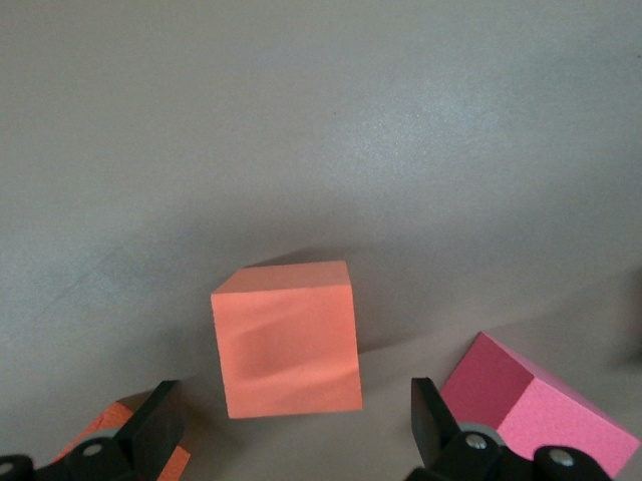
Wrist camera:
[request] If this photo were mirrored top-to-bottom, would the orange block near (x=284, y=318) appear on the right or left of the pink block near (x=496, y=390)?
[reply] left
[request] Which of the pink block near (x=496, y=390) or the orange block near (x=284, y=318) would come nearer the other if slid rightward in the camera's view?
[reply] the orange block
